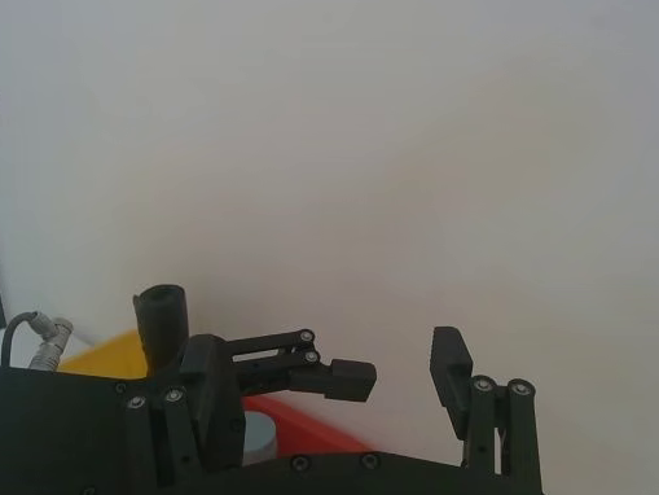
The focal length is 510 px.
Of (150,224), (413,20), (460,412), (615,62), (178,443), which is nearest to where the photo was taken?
(178,443)

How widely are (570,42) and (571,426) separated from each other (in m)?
0.230

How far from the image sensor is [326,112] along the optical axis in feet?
1.216

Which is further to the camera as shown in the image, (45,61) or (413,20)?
(45,61)

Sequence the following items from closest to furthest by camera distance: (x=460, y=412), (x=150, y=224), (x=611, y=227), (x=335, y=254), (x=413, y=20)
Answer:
(x=460, y=412), (x=611, y=227), (x=413, y=20), (x=335, y=254), (x=150, y=224)

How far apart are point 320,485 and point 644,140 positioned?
247mm

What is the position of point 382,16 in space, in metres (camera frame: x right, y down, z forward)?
(0.034, -0.148, 0.326)

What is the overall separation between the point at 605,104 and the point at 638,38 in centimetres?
3.3

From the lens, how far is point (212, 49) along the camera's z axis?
420mm

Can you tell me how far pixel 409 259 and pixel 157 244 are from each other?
0.303 metres

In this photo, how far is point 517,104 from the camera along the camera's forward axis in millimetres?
294

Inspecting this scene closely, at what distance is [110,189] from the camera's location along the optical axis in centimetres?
56.9

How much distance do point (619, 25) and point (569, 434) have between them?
24.0 centimetres

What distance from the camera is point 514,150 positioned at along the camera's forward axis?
302mm

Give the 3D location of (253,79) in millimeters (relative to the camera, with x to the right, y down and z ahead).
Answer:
(-61, -134, 403)

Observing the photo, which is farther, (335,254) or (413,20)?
(335,254)

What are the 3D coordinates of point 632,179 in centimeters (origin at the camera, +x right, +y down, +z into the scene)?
(15.7, -3.5, 27.1)

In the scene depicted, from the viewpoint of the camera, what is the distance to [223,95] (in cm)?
42.7

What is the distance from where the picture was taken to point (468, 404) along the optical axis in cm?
14.8

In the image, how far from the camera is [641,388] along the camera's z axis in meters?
0.296

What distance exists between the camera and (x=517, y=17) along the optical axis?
28.1 cm

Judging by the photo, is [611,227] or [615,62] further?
[611,227]

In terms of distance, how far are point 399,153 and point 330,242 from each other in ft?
0.309
